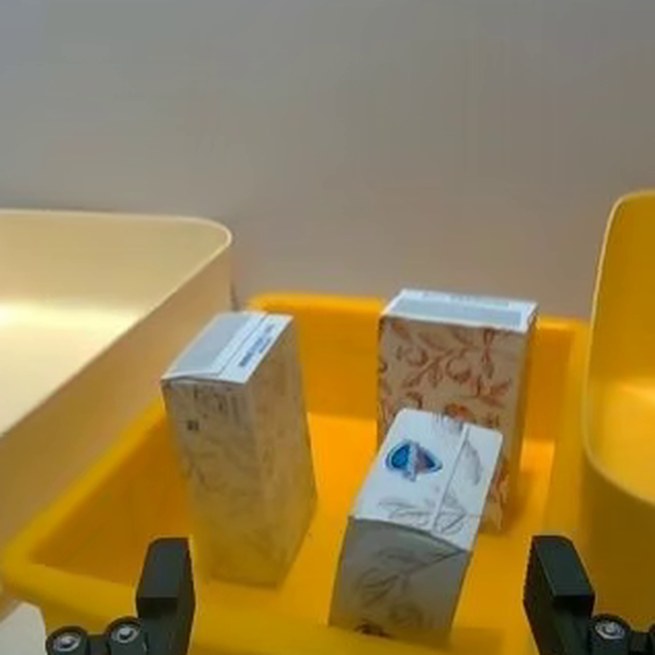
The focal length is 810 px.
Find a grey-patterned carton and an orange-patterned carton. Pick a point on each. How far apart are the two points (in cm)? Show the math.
Grey-patterned carton: pixel (412, 530), depth ≈ 21.5 cm
Orange-patterned carton: pixel (454, 351), depth ≈ 33.4 cm
Difference across the image ≈ 6.3 cm
Depth difference = 33.4 − 21.5 = 11.9 cm
Total distance = √(difference across the image² + depth difference²) = √(6.3² + 11.9²) = 13.5 cm
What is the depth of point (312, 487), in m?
0.380
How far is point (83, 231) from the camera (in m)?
0.581
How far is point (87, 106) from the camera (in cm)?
54.1
